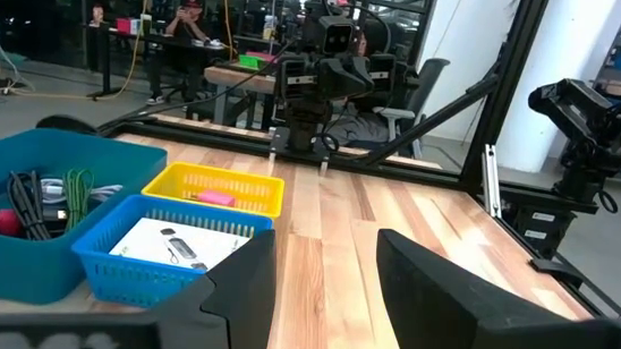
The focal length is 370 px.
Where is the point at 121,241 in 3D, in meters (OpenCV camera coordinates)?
(-0.175, 0.063, 0.332)

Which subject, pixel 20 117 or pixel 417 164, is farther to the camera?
pixel 20 117

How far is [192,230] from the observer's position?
374mm

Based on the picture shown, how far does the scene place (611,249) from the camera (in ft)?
9.750

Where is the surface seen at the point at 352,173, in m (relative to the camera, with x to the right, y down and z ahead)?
(0.087, -0.001, 0.768)

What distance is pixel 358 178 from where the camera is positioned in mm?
751

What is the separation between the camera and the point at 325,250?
46.4 cm

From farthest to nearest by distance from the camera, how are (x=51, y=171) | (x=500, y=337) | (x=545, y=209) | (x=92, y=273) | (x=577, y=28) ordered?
1. (x=577, y=28)
2. (x=545, y=209)
3. (x=51, y=171)
4. (x=92, y=273)
5. (x=500, y=337)

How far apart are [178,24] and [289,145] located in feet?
12.371

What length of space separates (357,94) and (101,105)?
13.814ft

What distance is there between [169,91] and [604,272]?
440.5 centimetres

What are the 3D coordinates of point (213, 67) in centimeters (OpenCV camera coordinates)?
(-54.6, -60.2, 205.7)

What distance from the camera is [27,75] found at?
438.2 centimetres

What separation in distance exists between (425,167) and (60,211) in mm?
703

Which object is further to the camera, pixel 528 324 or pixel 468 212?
pixel 468 212

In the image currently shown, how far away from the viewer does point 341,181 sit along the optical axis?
2.329 ft

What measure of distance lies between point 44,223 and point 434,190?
0.663 metres

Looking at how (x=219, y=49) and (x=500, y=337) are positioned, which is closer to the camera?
(x=500, y=337)

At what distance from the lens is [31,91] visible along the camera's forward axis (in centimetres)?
390.3

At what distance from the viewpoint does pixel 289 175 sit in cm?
68.9

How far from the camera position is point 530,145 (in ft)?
14.209

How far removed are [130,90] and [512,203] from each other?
16.072 ft

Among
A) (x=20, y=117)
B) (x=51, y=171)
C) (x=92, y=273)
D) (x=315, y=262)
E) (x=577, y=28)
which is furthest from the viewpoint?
(x=577, y=28)
